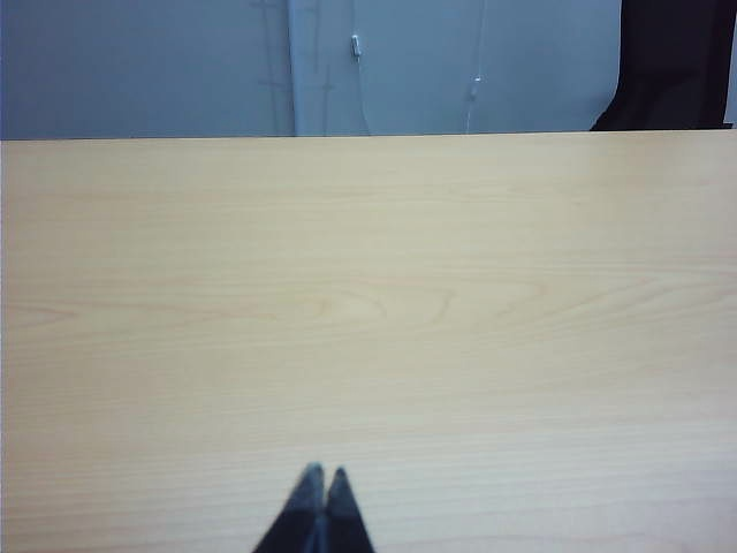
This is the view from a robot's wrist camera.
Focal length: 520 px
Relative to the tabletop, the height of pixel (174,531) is 0 centimetres.
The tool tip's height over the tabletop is 14 centimetres.
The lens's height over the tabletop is 22 centimetres.
